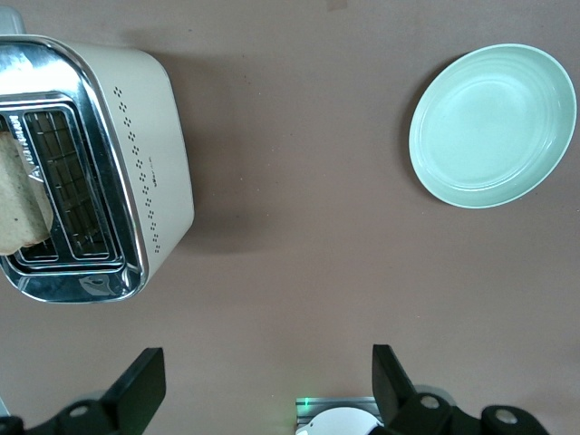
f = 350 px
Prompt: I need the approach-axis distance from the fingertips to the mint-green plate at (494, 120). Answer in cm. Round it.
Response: about 30 centimeters

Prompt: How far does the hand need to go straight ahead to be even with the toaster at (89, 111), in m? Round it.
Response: about 0.14 meters

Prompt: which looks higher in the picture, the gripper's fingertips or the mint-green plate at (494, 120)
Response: the mint-green plate at (494, 120)

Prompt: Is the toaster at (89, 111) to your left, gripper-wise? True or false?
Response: true

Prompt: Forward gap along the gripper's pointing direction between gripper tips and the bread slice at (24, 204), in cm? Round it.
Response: about 16 centimeters

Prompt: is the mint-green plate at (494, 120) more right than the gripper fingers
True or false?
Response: true

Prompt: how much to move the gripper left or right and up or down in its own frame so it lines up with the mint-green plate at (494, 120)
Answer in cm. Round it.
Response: right 27 centimeters, then up 17 centimeters

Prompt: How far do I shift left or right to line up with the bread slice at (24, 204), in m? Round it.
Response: left 0.24 meters

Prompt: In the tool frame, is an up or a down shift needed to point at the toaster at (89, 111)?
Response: up

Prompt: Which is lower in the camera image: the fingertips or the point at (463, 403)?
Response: the point at (463, 403)

